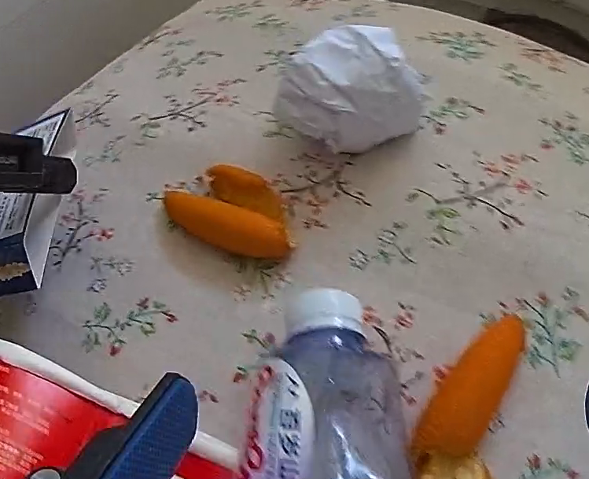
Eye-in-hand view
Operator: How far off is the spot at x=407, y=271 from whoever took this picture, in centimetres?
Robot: 23.2
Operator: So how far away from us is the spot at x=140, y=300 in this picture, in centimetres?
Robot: 24.4
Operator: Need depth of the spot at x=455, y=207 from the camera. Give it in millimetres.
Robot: 244
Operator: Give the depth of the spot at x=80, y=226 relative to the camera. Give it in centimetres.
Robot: 27.8
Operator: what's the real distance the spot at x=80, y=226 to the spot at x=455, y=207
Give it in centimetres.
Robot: 22.0
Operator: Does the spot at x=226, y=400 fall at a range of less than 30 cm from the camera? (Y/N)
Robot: Y
